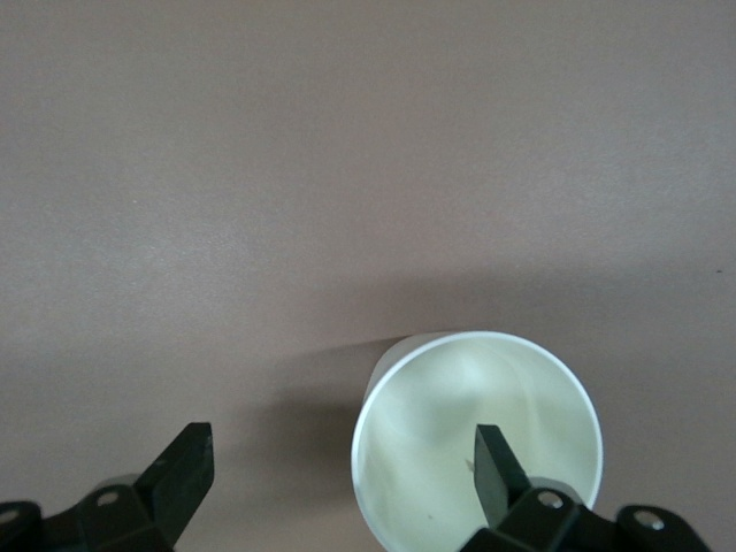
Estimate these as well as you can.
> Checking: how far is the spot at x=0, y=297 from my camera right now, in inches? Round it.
8 inches
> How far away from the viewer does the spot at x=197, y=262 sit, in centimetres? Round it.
21 centimetres
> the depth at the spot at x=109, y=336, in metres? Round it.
0.21 metres
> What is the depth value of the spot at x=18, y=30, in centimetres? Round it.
21 centimetres
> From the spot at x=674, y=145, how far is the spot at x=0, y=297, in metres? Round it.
0.34 metres
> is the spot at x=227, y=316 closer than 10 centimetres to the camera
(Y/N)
N
